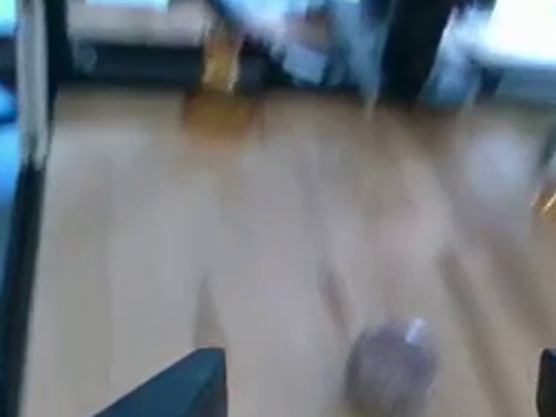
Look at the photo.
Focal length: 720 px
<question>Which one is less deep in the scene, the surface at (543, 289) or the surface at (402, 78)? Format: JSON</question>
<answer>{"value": "surface at (543, 289)"}</answer>
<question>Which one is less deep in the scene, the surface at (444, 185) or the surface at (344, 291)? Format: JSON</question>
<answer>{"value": "surface at (344, 291)"}</answer>
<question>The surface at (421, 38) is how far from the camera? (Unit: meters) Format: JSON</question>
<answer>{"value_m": 0.722}</answer>
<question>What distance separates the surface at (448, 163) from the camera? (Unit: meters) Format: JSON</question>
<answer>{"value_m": 0.696}</answer>
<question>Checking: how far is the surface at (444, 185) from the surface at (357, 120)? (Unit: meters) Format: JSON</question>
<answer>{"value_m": 0.115}</answer>
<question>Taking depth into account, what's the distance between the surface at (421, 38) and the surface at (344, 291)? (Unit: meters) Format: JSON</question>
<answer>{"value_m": 0.300}</answer>
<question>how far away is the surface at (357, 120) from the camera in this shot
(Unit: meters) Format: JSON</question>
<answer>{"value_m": 0.727}</answer>
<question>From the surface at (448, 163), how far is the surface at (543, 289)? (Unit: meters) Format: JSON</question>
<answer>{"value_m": 0.166}</answer>
